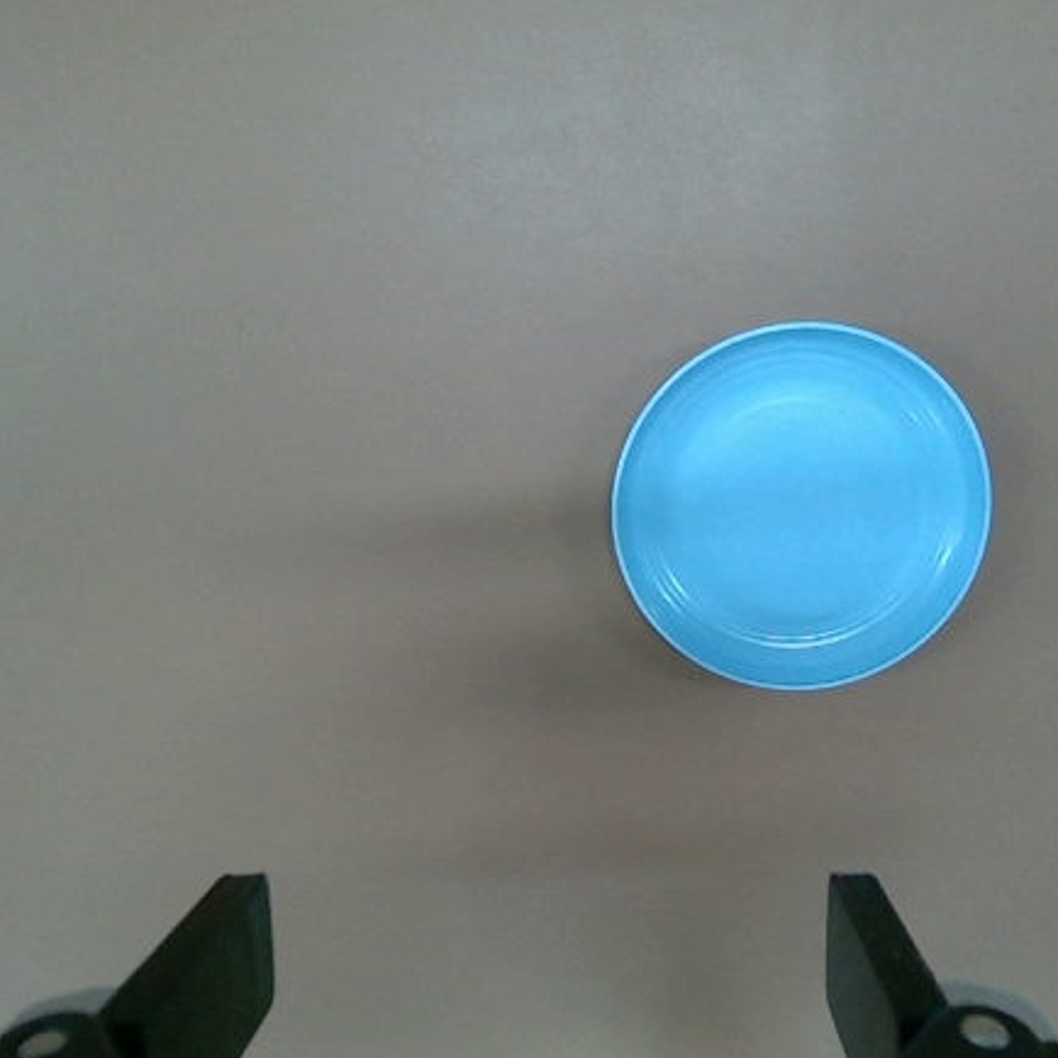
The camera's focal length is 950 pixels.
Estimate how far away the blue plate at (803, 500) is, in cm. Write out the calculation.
True span ≈ 19.6 cm
Opposite edges: (613, 507), (990, 507)
Span in the image = 990 - 613 = 377 px
Distance from the camera = focal length × true span / span in the image = 950 × 19.6 / 377 = 49.4 cm
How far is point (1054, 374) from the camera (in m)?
0.495
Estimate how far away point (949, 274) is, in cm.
48.5
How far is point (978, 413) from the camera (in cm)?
50.2
